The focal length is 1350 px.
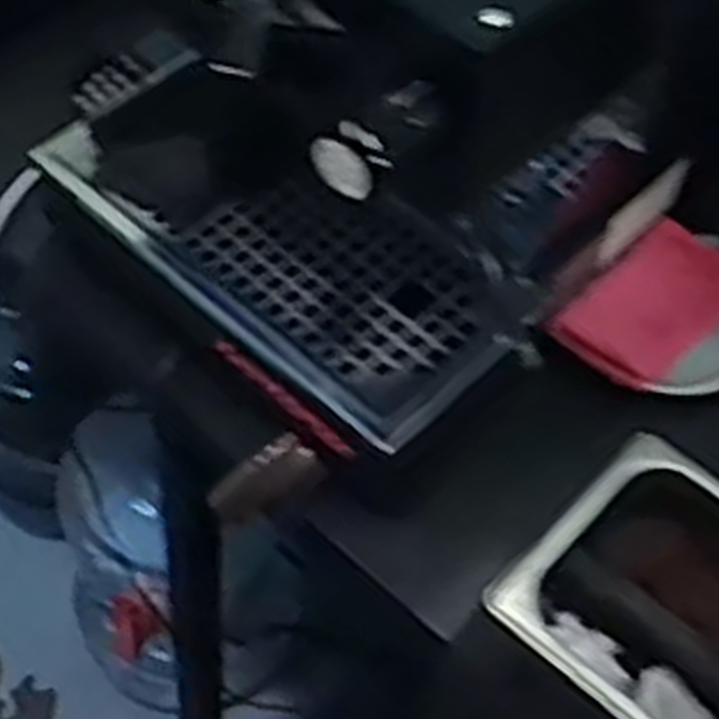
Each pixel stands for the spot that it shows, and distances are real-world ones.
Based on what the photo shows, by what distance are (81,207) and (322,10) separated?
0.980 feet

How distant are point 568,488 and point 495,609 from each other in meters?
0.10

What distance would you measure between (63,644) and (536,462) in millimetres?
1046

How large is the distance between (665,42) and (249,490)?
381 mm

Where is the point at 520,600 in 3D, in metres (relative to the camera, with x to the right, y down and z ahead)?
(0.095, 0.143, 0.839)

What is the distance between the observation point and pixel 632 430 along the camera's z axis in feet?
3.02

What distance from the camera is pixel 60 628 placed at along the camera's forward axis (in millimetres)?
1785

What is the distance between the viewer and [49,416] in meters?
1.61

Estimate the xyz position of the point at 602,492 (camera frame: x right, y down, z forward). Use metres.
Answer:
(0.157, 0.085, 0.908)

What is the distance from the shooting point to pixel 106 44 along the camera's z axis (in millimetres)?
1033

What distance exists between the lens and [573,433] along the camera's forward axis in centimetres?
91.6

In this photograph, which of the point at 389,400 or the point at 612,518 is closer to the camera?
the point at 389,400

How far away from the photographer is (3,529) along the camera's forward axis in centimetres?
184.4

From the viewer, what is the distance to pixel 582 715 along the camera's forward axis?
32.18 inches

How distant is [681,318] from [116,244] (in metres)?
0.40

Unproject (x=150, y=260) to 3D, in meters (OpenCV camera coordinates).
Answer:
(-0.136, -0.064, 0.869)

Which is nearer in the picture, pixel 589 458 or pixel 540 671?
pixel 540 671

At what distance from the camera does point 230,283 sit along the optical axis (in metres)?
0.85

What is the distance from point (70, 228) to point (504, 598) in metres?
0.37

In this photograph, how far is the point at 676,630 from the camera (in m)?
0.86
